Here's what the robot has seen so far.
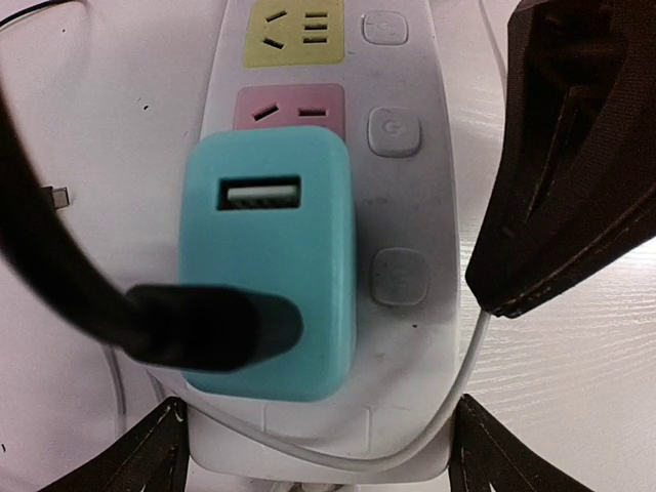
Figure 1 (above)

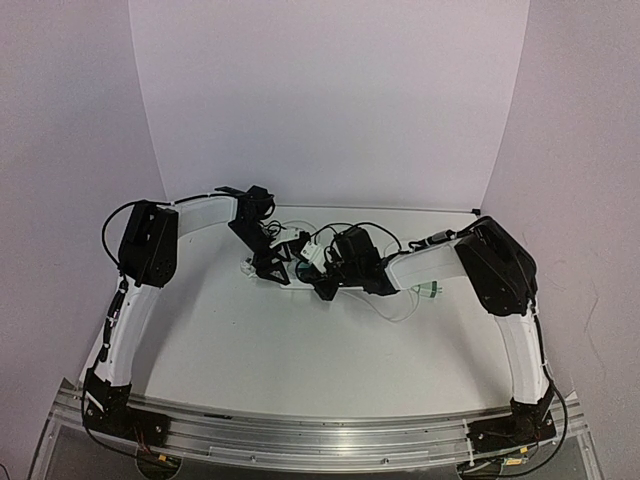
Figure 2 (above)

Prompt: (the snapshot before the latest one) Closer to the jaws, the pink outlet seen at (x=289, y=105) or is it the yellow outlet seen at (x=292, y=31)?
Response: the pink outlet

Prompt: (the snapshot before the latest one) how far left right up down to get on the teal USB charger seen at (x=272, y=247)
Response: left: 1 cm, up: 7 cm

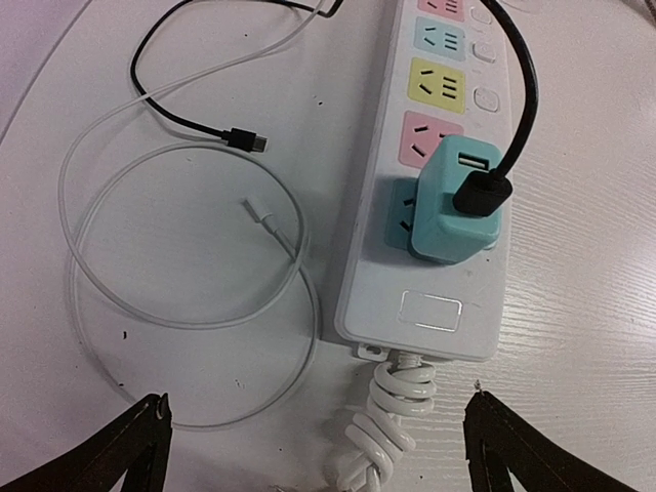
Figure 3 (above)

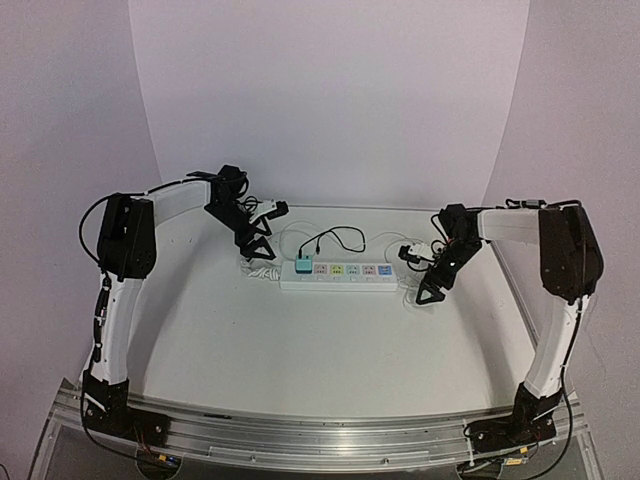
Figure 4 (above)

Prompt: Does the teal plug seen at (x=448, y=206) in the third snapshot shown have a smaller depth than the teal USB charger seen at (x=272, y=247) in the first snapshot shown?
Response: no

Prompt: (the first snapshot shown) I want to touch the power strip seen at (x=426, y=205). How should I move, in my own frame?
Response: right: 3 cm, up: 6 cm, forward: 3 cm

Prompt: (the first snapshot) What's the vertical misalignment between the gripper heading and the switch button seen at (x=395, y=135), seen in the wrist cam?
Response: up: 7 cm

